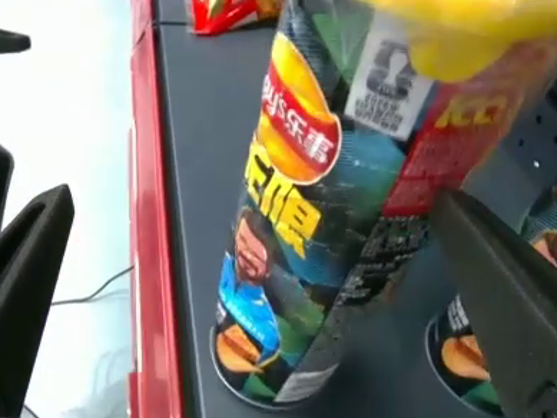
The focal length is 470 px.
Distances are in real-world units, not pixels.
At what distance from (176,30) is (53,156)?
3.888 feet

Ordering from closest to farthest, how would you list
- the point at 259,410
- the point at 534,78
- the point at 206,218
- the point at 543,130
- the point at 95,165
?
the point at 534,78
the point at 259,410
the point at 206,218
the point at 543,130
the point at 95,165

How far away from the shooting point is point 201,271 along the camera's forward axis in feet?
0.94

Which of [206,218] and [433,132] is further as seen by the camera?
[206,218]

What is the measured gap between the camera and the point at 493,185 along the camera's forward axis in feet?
1.30

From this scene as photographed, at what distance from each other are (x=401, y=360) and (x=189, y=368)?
120 mm

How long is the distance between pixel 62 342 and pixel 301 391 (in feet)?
3.58

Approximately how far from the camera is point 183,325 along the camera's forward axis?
0.27m

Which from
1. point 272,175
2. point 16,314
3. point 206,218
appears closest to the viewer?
point 16,314

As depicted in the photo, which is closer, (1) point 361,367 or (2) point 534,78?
(2) point 534,78

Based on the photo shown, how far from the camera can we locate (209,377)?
0.806 ft

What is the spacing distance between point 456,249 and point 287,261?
57 millimetres

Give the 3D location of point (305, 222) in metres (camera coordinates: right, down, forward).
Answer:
(0.008, 0.004, 0.146)

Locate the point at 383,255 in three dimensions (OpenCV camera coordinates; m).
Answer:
(0.032, 0.014, 0.150)

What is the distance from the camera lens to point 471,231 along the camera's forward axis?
11.2cm

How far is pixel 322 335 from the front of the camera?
0.607 ft

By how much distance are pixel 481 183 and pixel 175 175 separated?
242 millimetres

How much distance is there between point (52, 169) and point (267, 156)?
4.852 feet

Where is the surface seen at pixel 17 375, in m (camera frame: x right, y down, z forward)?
(-0.050, 0.032, 0.084)

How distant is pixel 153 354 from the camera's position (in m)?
0.27

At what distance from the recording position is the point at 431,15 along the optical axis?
0.09 m

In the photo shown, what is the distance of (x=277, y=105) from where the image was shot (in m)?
0.13
